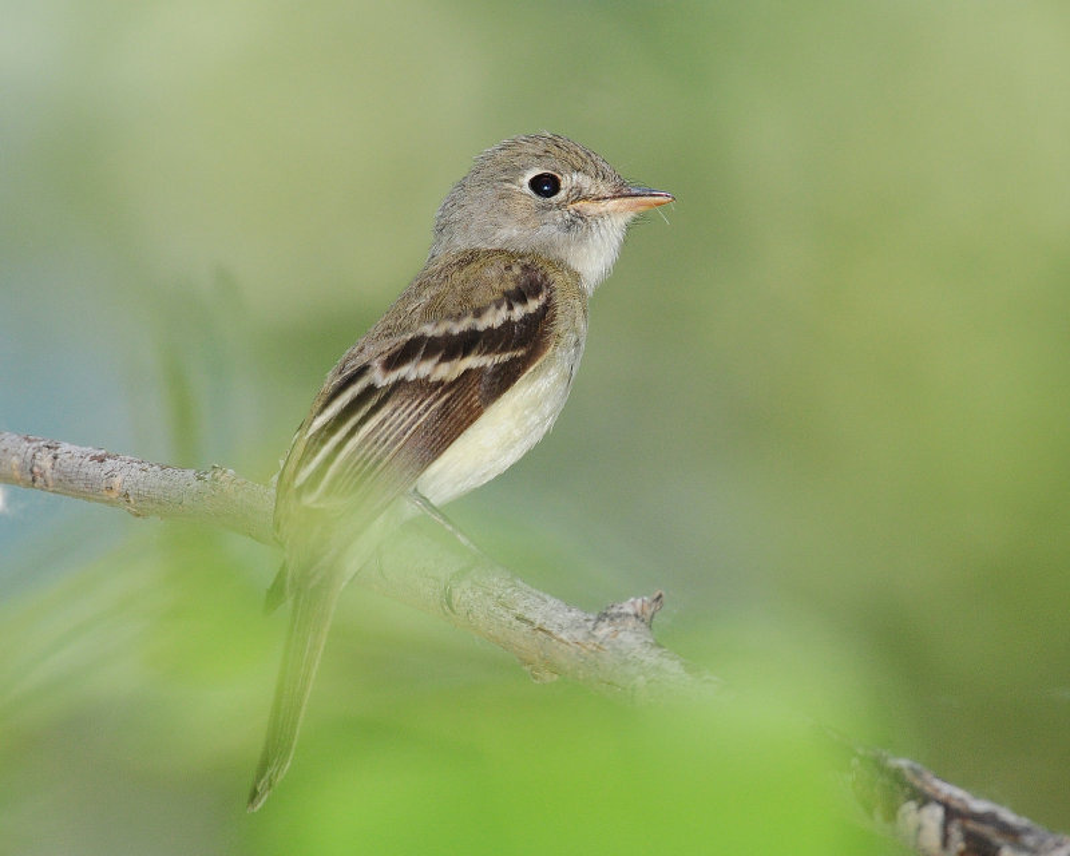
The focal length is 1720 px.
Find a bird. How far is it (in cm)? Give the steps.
Pixel: (440, 384)
Opposite edges: (248, 807), (585, 149)
Size in pixels = √((585 - 248)² + (807 - 149)²) = 739 px
True size ≈ 10.6 cm
Depth = focal length · true size / size in pixels = 1720 · 10.6 / 739 = 24.7 cm
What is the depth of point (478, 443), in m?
0.244
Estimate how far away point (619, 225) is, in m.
0.285
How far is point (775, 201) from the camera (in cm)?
25.4
